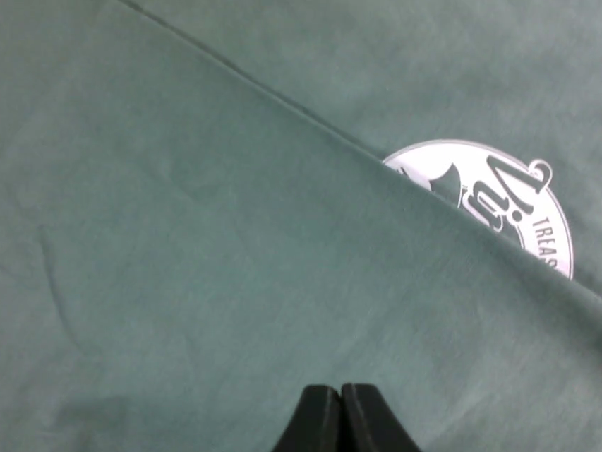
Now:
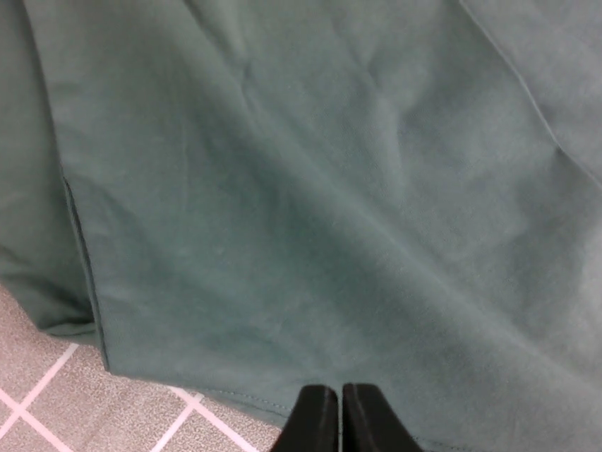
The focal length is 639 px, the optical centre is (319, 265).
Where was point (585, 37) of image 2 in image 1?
out of view
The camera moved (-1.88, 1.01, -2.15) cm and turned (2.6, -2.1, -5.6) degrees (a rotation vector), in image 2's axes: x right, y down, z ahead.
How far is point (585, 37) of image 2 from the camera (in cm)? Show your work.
Same point in image 1: out of view, so can't triangulate
Depth ≈ 25.6 cm
